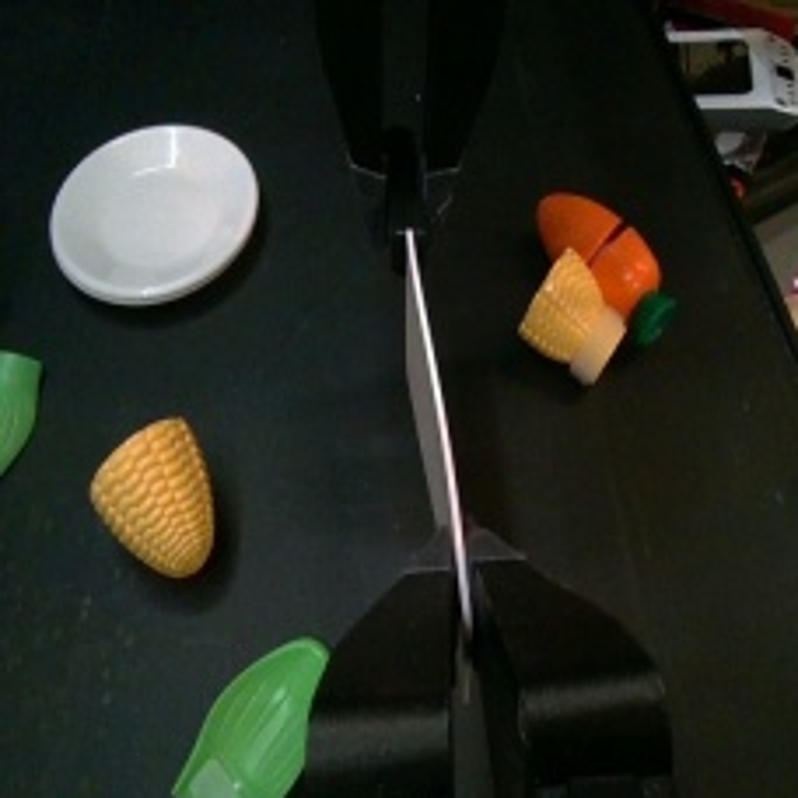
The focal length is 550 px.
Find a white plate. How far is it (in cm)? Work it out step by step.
Position in the image: (152, 215)
Edges: (54, 215), (253, 215)
Size in the image = 253 - 54 = 199 px
True size ~ 10.4 cm
Distance = focal length * true size / size in the image = 550 * 10.4 / 199 = 28.7 cm
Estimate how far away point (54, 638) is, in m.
0.22
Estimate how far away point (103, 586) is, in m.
0.23
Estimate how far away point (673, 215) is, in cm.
34.6
